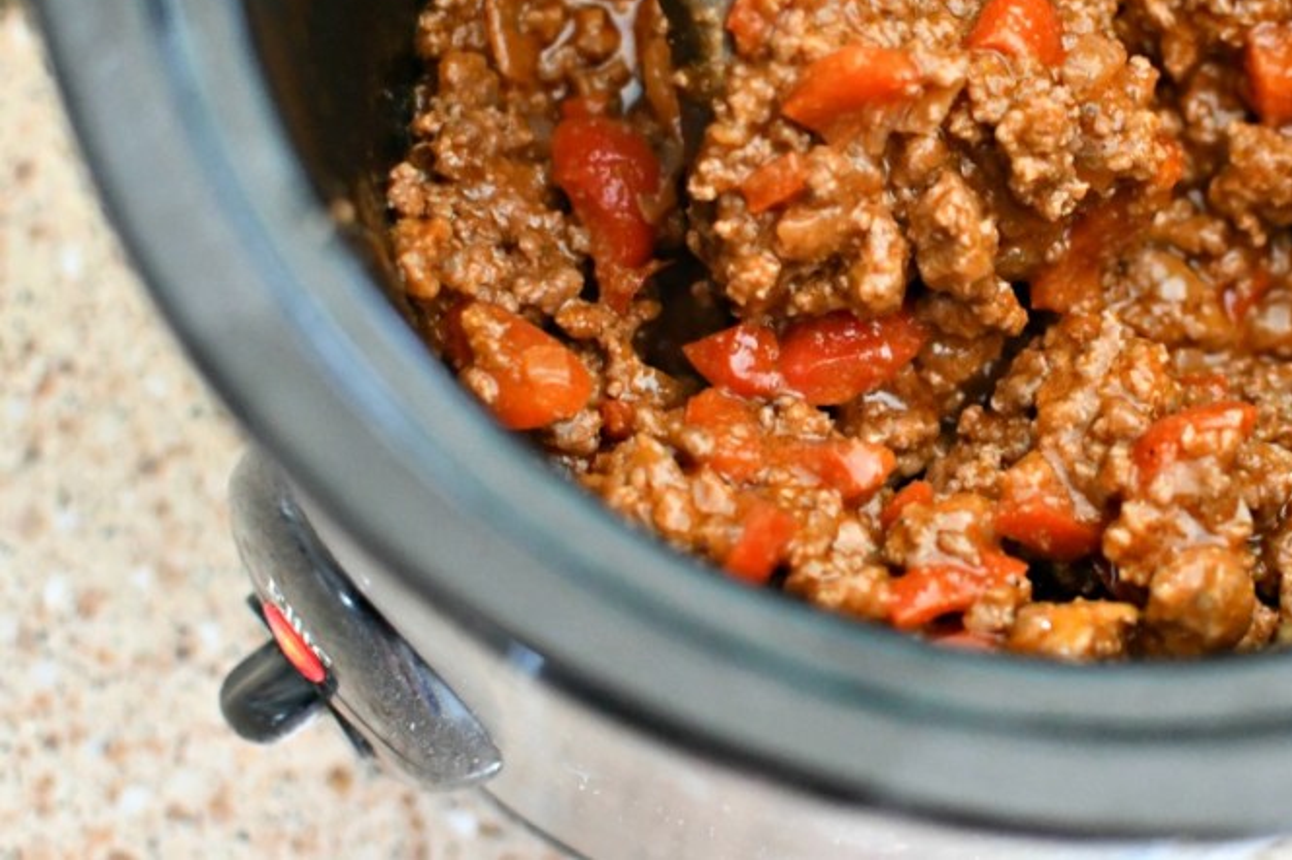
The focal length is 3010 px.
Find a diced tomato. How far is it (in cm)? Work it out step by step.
Location: (609, 198)
Opposite edges: (589, 115), (628, 307)
Apparent size = √((628 − 589)² + (307 − 115)²) = 196 px
Physical size ≈ 2.5 cm
Distance from the camera = focal length × physical size ÷ apparent size = 3010 × 2.5 ÷ 196 = 38.4 cm
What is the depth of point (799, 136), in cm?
36.2
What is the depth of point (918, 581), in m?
0.346
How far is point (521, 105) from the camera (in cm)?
38.6
